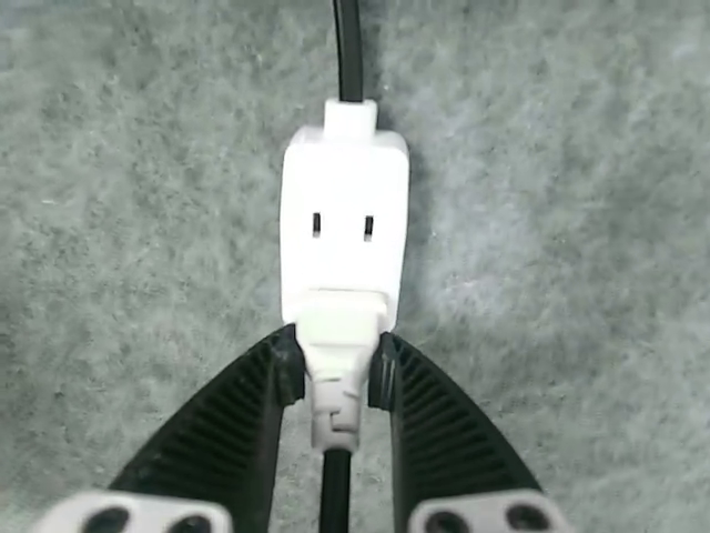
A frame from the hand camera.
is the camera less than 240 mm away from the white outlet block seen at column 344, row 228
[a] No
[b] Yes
[b] Yes
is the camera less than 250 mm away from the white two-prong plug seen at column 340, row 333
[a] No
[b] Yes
[b] Yes
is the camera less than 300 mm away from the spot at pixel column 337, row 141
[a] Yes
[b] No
[a] Yes
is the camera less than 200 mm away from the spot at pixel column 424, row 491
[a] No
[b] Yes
[b] Yes
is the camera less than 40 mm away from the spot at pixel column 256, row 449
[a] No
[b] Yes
[a] No
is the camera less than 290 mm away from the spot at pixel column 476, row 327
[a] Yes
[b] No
[a] Yes
